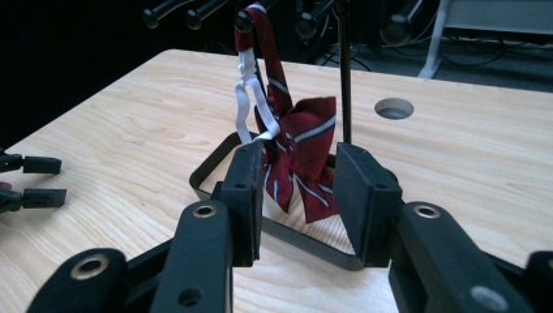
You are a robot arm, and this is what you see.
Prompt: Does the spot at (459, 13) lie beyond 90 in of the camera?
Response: No.

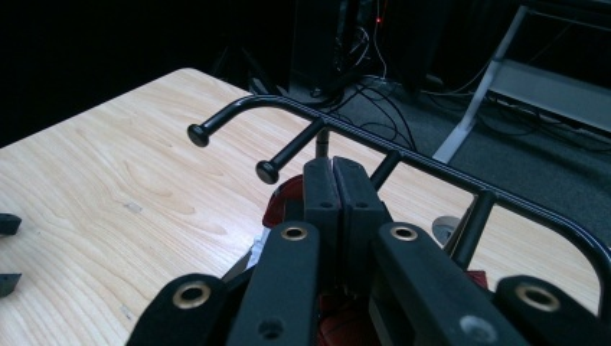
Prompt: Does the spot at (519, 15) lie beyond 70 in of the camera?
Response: No.

